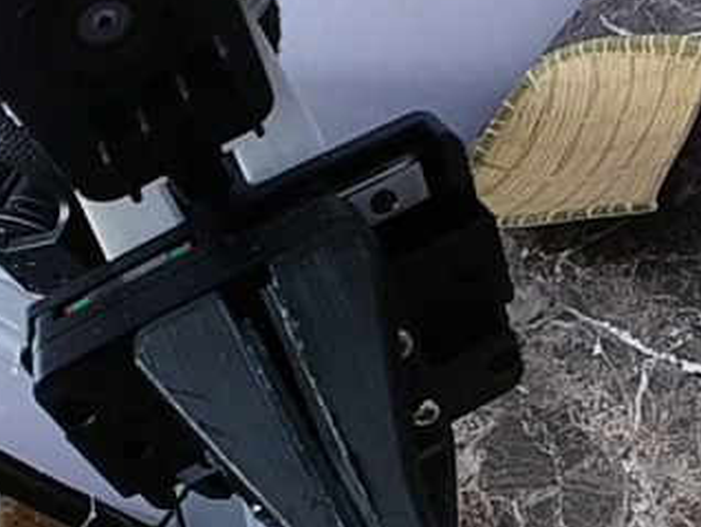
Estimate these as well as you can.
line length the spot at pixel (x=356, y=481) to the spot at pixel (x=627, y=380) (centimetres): 30.3
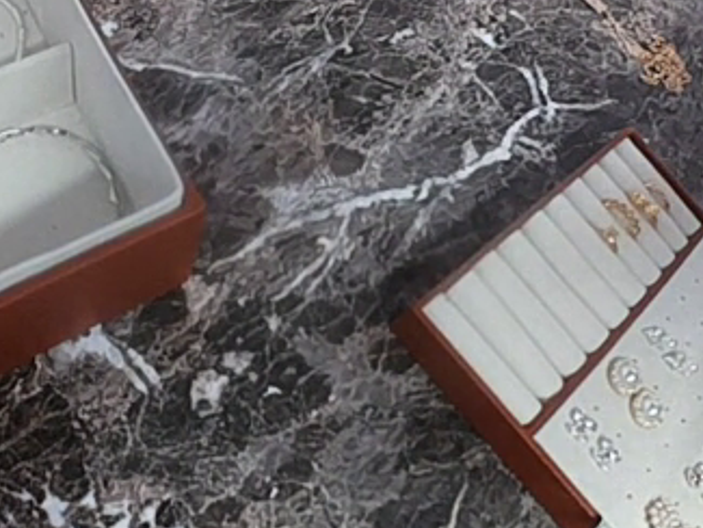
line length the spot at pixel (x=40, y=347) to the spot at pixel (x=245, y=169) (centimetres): 10.6
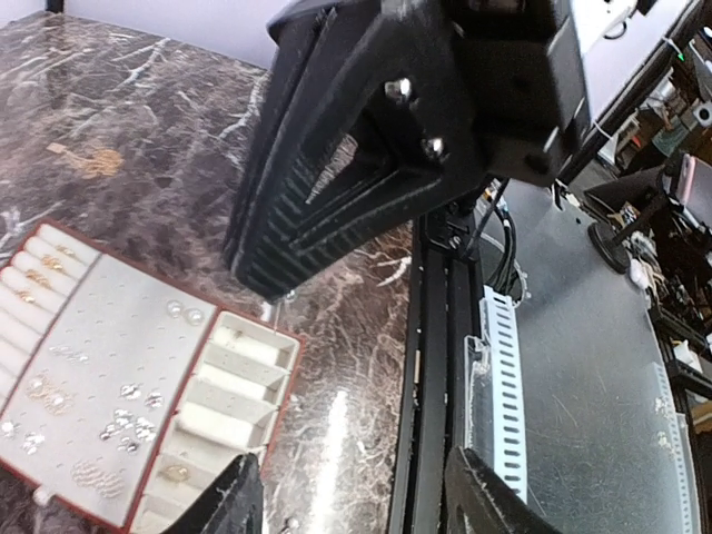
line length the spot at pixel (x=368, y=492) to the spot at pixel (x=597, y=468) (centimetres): 25.8
